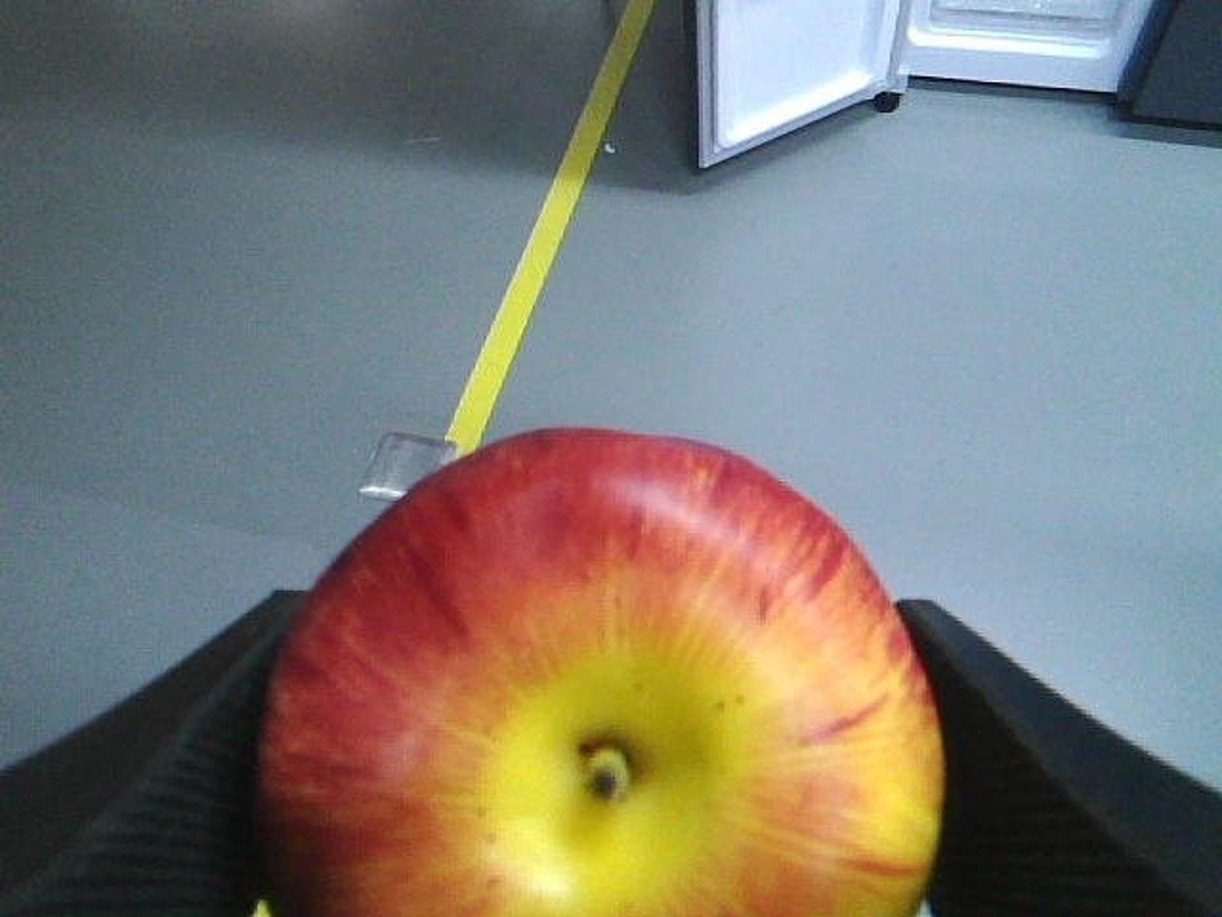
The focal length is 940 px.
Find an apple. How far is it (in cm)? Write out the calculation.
Pixel: (604, 679)
Edges: (273, 673), (923, 673)
Size in the image = 923 - 273 = 650 px
Actual size ≈ 7.1 cm
Distance = focal length · actual size / size in the image = 940 · 7.1 / 650 = 10.3 cm
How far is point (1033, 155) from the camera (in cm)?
156.4
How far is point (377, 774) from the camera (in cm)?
9.2
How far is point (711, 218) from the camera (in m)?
1.577
